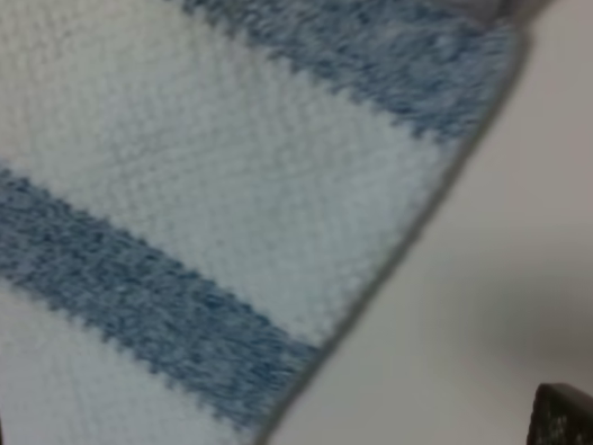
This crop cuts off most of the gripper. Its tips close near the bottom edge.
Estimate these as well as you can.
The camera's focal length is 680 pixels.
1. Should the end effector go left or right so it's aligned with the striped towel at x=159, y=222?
Left
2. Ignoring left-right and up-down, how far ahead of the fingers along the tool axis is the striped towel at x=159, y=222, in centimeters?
~16.4 cm
